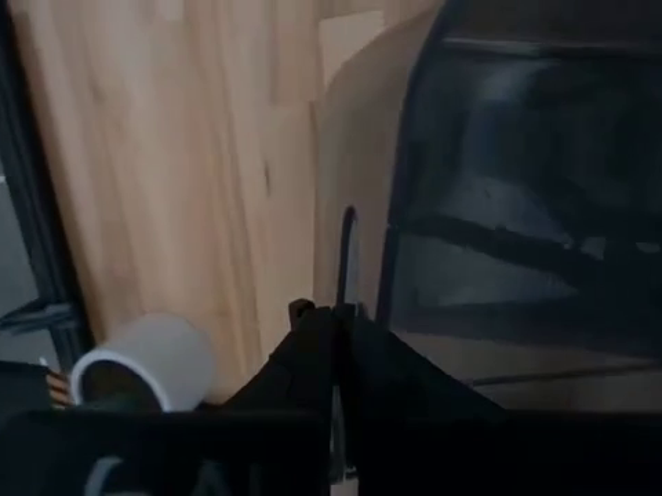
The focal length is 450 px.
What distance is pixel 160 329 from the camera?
0.363m

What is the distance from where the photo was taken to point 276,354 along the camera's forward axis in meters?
0.075

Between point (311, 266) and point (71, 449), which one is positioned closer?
point (71, 449)

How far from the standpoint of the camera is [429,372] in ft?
0.237

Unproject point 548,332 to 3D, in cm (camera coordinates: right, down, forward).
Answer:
(12.8, 5.0, 27.1)

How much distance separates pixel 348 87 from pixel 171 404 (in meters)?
0.265

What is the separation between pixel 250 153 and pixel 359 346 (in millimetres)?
259

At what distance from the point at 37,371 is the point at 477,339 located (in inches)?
15.73

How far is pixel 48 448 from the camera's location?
31 mm

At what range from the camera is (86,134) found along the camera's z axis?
33.9 centimetres

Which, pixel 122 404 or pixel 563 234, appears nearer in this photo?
pixel 563 234

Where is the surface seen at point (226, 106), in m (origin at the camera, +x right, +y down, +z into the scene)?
(-0.074, -0.100, 0.311)

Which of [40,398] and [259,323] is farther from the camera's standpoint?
[40,398]

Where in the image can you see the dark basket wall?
(545, 193)

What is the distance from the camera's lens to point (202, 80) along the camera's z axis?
309 mm

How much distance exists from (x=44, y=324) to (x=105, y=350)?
10.6 cm

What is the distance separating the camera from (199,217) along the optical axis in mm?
341

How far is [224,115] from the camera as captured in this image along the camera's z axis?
1.027 ft
